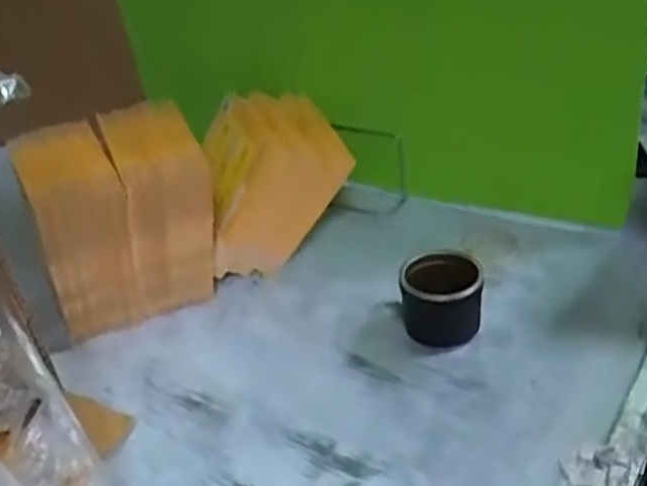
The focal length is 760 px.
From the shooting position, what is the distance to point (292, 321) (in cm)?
68.1

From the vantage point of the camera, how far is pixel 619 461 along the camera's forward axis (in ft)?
1.653

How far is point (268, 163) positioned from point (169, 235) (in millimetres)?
111

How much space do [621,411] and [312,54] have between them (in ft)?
1.256

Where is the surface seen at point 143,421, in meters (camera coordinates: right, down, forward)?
(-0.138, 0.137, 0.589)

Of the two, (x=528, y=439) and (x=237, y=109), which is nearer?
(x=528, y=439)

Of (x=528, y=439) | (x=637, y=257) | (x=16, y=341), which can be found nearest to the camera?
(x=16, y=341)

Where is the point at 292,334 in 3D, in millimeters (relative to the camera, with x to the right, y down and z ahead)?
(-27, 79, 662)

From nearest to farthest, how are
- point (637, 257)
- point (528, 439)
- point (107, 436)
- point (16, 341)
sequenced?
1. point (16, 341)
2. point (528, 439)
3. point (107, 436)
4. point (637, 257)

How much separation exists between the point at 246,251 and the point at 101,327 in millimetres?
149

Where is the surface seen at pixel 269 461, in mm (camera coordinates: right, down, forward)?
(-38, 154, 540)

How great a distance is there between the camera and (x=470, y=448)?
528 millimetres

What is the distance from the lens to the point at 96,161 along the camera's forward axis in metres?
0.626

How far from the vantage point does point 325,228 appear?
805mm

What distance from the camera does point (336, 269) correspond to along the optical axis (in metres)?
0.758

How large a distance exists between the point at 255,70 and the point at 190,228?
0.218 metres

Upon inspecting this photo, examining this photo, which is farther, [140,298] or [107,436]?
[140,298]

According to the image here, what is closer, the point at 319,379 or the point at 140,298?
the point at 319,379

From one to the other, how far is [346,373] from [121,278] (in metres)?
0.216

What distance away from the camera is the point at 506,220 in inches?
29.97

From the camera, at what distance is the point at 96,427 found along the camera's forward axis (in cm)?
59.4

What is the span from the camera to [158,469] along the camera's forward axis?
1.791 feet

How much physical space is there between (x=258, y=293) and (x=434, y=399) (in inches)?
8.41
